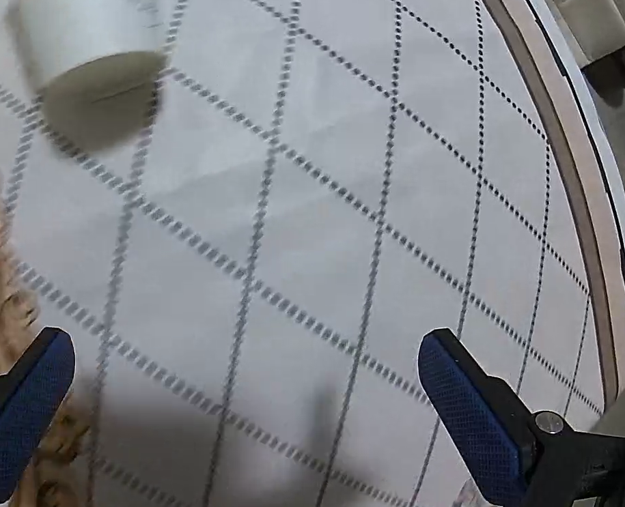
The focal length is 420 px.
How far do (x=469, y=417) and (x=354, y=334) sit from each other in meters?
0.11

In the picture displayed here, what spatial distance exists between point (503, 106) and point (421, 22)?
70mm

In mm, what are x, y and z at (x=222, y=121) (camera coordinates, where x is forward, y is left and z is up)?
(181, 40, 60)

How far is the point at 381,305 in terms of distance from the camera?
0.20 meters

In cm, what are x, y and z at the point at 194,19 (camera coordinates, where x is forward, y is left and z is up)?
(17.6, 5.5, 11.4)

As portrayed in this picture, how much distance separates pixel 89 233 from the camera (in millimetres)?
165

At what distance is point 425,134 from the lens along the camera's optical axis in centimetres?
21.0

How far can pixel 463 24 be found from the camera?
220 millimetres

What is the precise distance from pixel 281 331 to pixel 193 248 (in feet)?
0.18

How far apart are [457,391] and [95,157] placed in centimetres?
16.7

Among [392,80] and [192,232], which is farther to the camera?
[392,80]

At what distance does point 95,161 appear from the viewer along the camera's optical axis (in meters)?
0.17

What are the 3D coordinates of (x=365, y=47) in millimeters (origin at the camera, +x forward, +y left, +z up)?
(201, -31, 106)

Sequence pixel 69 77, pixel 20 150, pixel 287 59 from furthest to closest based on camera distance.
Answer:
pixel 287 59, pixel 20 150, pixel 69 77

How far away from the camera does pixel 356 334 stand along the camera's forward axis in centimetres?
19.9

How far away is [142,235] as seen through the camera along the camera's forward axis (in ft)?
0.56

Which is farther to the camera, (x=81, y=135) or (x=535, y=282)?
(x=535, y=282)

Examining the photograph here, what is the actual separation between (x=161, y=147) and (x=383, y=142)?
107 mm

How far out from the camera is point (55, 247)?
0.527 feet

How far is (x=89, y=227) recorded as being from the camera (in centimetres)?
16.5

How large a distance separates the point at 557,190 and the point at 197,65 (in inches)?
8.95

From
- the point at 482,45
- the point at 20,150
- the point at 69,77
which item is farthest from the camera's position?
the point at 482,45

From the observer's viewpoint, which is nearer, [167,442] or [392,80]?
[167,442]
